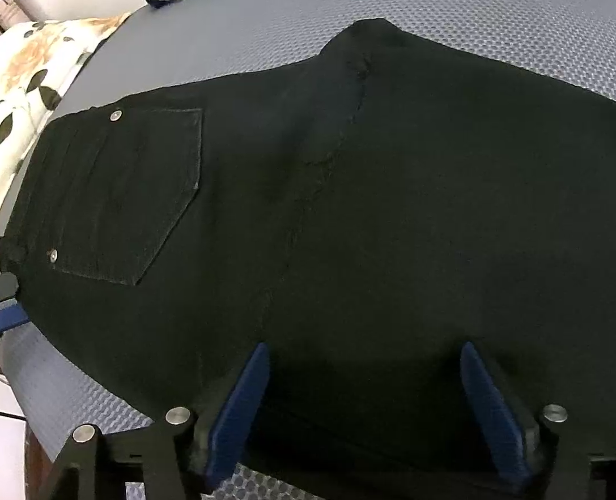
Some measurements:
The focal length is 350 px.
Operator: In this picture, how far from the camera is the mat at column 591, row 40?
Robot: 5.7 inches
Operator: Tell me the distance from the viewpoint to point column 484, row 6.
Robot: 7.4 inches
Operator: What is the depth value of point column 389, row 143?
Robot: 6.2 inches
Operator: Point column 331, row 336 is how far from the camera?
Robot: 5.2 inches
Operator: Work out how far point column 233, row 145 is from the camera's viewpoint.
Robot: 7.7 inches
